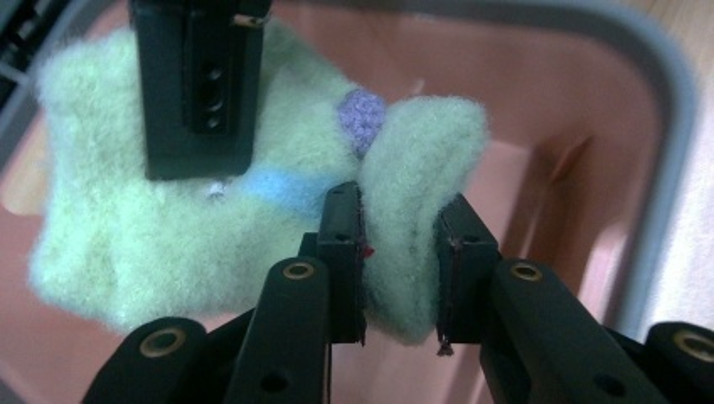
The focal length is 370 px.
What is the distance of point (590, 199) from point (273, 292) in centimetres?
13.2

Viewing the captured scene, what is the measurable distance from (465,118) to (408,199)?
0.024 metres

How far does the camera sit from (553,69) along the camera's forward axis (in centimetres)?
12.8

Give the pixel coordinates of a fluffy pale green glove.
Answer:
[209,219]

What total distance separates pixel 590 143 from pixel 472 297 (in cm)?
10.2

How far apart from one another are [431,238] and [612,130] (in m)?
0.087

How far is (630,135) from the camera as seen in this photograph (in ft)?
0.365

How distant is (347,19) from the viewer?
0.150 meters

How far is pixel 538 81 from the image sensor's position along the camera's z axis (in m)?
0.137

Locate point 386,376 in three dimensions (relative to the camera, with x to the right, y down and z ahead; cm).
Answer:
(1.3, 8.0, 16.7)

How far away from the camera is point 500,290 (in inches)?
2.61

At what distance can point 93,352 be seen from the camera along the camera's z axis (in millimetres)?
182

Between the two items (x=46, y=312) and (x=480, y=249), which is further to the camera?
(x=46, y=312)

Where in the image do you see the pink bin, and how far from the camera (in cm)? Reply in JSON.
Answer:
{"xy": [590, 108], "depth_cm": 12.9}

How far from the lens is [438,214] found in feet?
0.278

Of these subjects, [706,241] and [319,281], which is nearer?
[319,281]

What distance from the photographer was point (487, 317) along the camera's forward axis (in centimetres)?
7.4

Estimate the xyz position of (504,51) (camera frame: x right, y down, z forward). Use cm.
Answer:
(5.3, -5.4, 13.1)

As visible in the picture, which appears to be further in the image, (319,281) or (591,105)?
(591,105)
